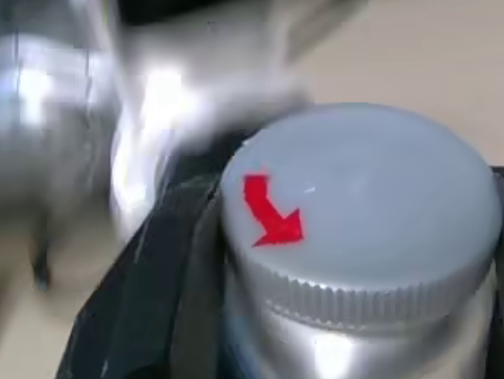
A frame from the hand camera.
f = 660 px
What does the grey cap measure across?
approx. 4.6 cm
